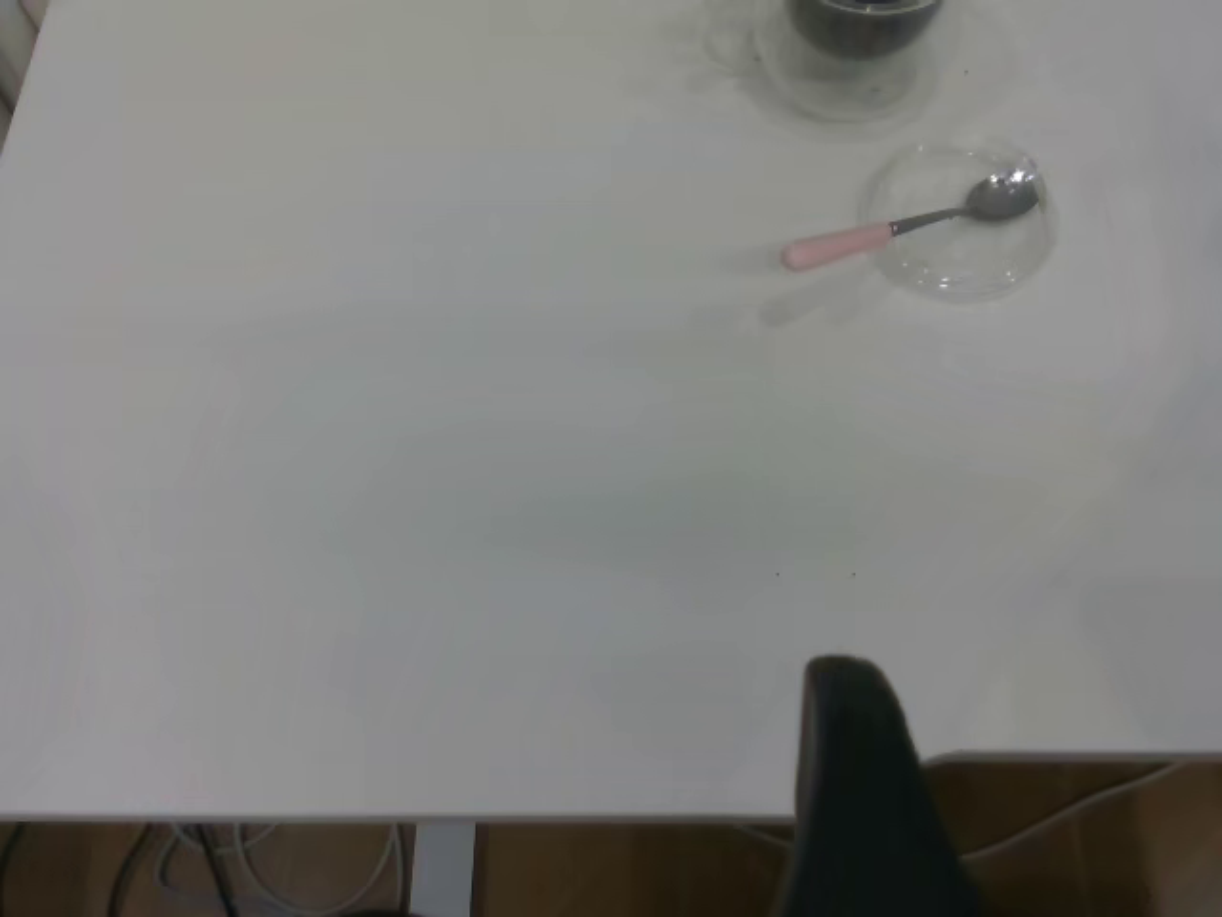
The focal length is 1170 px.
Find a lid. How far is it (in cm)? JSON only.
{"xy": [955, 230], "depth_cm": 55.6}
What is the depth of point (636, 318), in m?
0.539
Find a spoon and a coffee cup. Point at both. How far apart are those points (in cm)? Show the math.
Spoon: at (905, 226), depth ≈ 55.5 cm
Coffee cup: at (862, 31), depth ≈ 52.8 cm
Offset in the image plane ≈ 8.6 cm
Depth offset = 55.5 − 52.8 = 2.7 cm
Distance = √(offset in the image plane² + depth offset²) = √(8.6² + 2.7²) = 9.0 cm
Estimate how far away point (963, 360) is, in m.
0.527
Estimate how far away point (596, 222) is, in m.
0.563
